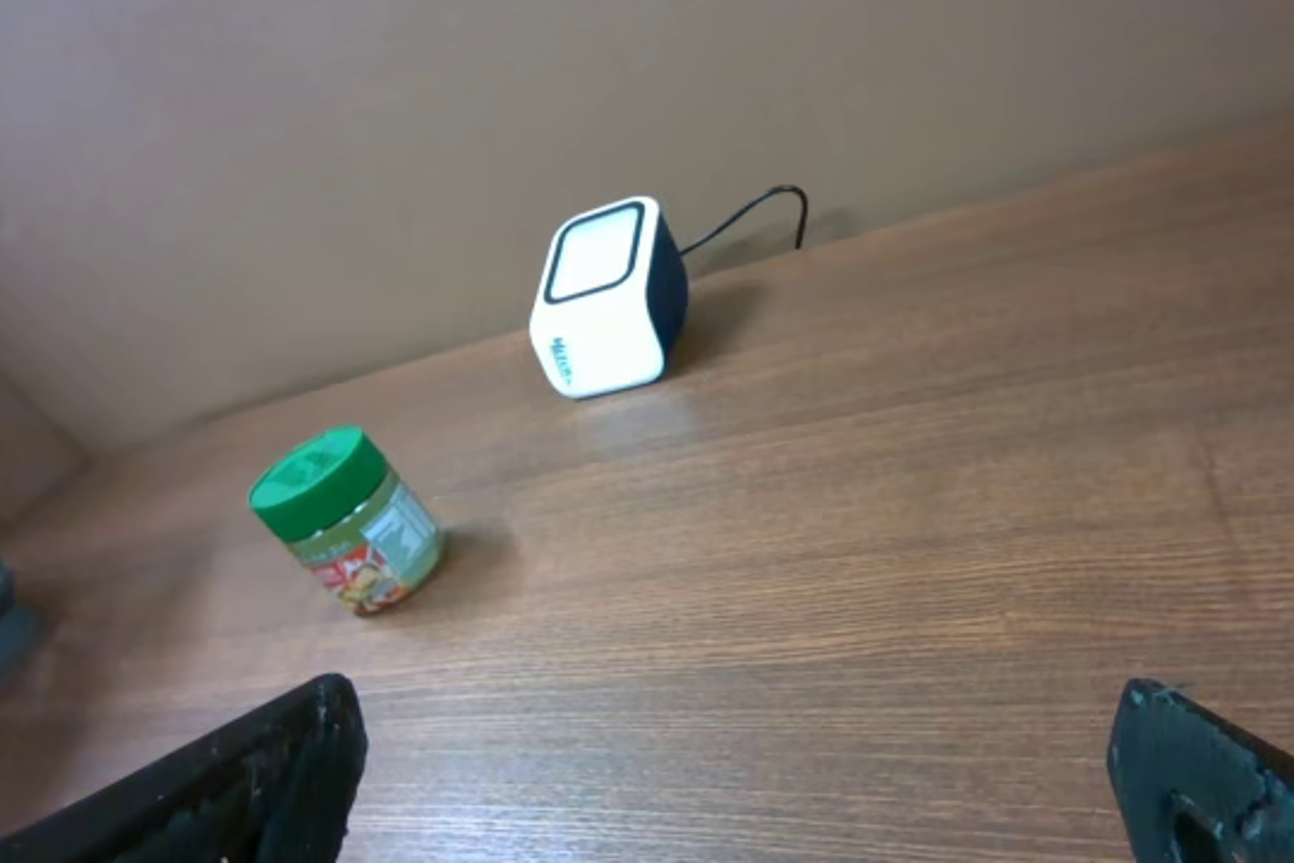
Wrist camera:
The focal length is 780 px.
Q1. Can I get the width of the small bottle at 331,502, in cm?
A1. 6.1 centimeters.

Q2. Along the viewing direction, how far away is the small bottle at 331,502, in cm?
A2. 38.6 centimeters.

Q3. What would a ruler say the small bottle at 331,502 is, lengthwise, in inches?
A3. 3.8 inches.

